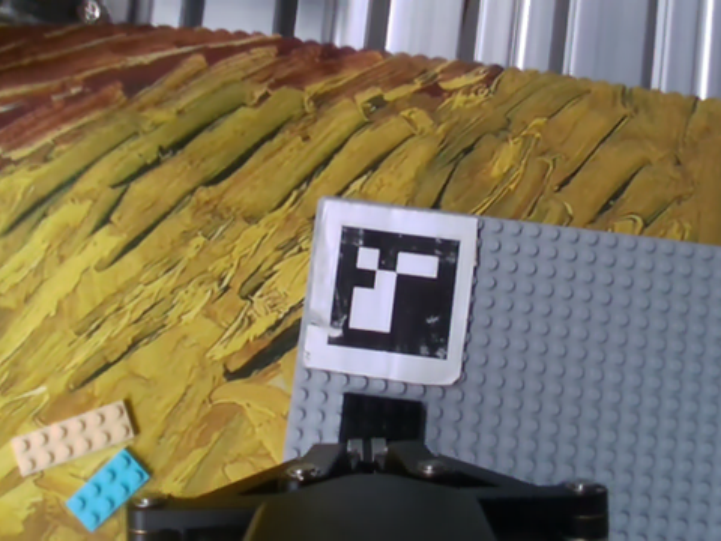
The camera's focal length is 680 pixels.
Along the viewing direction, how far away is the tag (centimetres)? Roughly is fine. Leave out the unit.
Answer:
28
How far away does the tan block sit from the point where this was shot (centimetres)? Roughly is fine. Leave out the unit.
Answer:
28
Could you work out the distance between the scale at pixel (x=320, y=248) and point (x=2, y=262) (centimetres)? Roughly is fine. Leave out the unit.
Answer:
no scale in view
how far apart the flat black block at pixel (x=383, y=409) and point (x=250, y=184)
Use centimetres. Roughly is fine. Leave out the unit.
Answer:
11
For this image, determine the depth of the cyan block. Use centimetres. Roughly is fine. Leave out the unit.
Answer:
28
